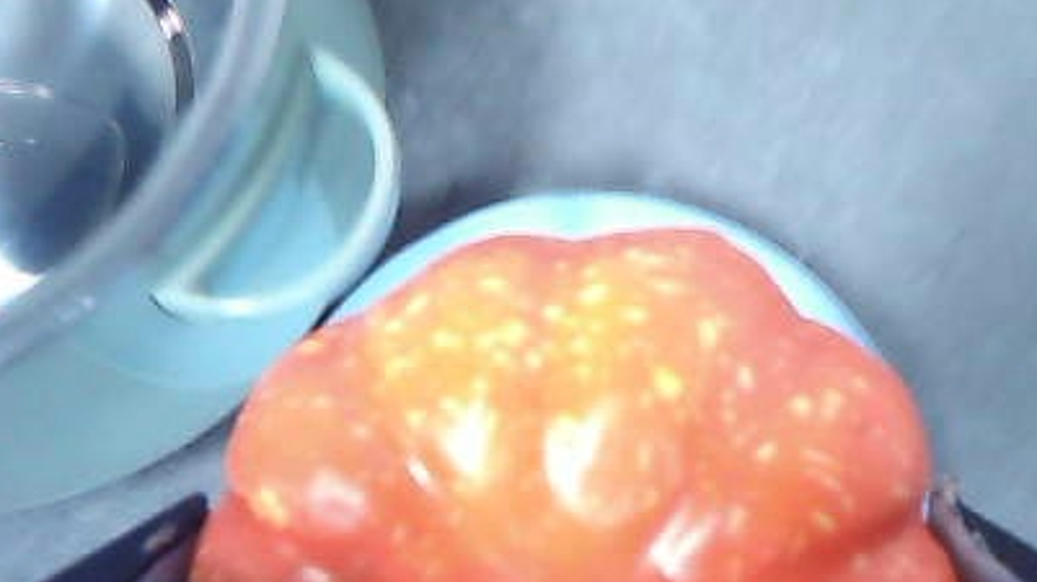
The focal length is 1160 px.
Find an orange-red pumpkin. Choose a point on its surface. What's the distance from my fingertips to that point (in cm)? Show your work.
Where the fingertips would meet: at (570, 526), depth ≈ 13.4 cm
Orange-red pumpkin: at (580, 510), depth ≈ 10.2 cm
Ahead = object depth - fingertip depth = 10.2 - 13.4 = -3.2 cm
Right of the fingertips ≈ 0.1 cm
Down from the fingertips ≈ -0.7 cm
Straight-line distance = √(ahead² + right² + down²) = √((-3.2)² + 0.1² + (-0.7)²) = 3.3 cm
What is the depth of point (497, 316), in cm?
11.2
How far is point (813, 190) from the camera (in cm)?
40.2
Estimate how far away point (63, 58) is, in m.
0.408
